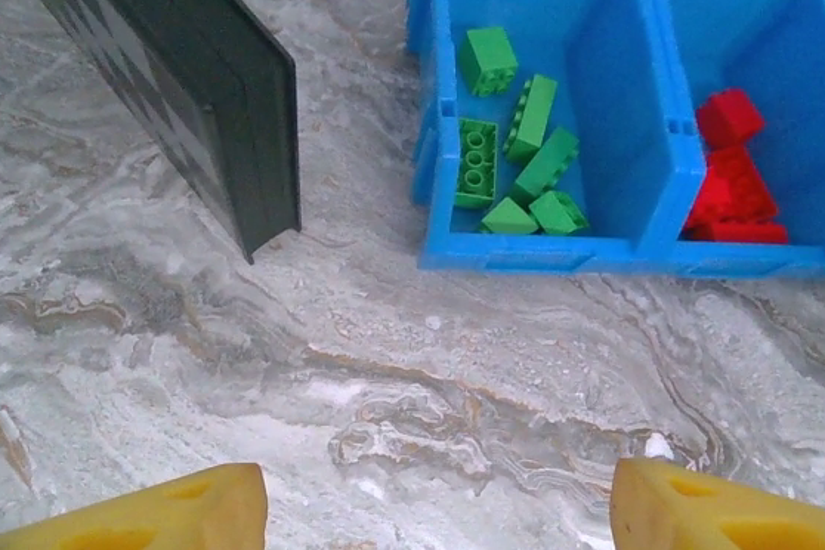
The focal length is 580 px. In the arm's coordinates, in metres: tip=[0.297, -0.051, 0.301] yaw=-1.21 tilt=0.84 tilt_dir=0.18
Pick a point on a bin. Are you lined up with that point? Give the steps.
Bin: pixel (540, 253)
Spot straight below the gripper: (344, 502)
Error right in the picture ≈ 0.113 m
Error up in the picture ≈ 0.151 m
Picture right, in the arm's axes = (cos(yaw), sin(yaw)) = (cos(-1.21), sin(-1.21)) = (0.353, -0.936)
Picture up, in the arm's axes = (-sin(yaw), cos(yaw)) = (0.936, 0.353)
Move = error right × picture right + error up × picture up = 0.113 × (0.353, -0.936) + 0.151 × (0.936, 0.353) = (0.181, -0.052) m
Goal = tip + move = (0.297, -0.051) + (0.181, -0.052) = (0.478, -0.103) m
Length of the move = √(0.181² + (-0.052)²) = 0.188 m
Lined up (within 0.02 m)? 0.188 ≥ 0.02, so no
